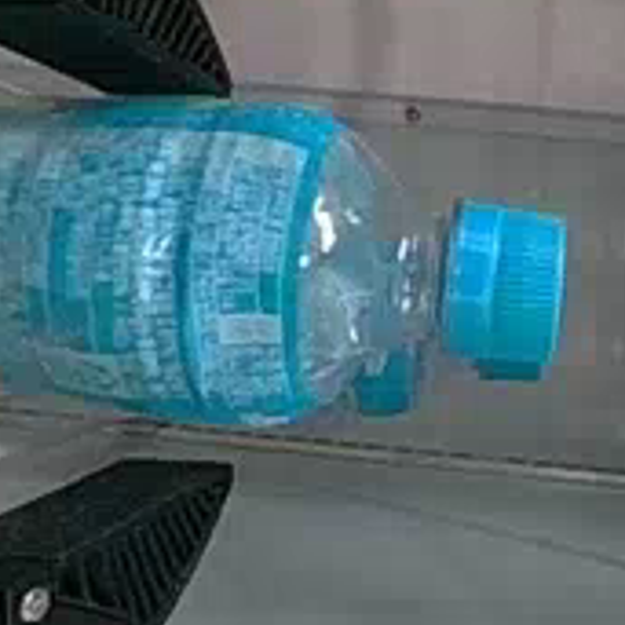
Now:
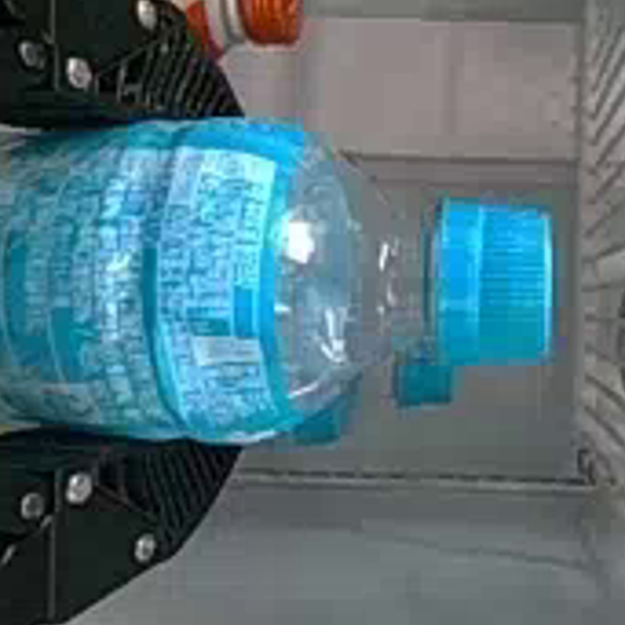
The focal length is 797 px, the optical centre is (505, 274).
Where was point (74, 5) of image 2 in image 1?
moved
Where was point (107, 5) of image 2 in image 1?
moved
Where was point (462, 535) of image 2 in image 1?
[538, 529]
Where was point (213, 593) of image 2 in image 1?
[259, 581]
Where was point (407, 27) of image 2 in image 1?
out of view
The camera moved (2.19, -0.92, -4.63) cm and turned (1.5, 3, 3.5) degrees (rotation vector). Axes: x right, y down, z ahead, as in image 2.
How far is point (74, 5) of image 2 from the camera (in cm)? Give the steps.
Same point in image 1: it moved, so can't triangulate
Estimated depth ≈ 12.9 cm
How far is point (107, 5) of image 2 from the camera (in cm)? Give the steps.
Same point in image 1: it moved, so can't triangulate
Estimated depth ≈ 13.7 cm
